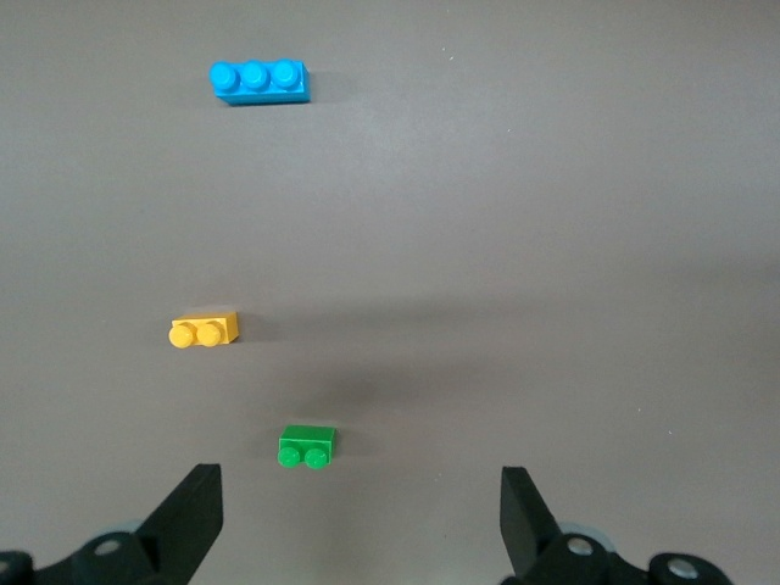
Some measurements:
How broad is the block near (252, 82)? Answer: 4.4 centimetres
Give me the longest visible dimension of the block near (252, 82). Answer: 9.7 centimetres
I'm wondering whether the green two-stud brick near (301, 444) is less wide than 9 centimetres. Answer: yes
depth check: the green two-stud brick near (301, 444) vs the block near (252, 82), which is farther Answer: the green two-stud brick
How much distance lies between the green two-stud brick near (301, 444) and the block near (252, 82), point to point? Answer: 40.4 centimetres
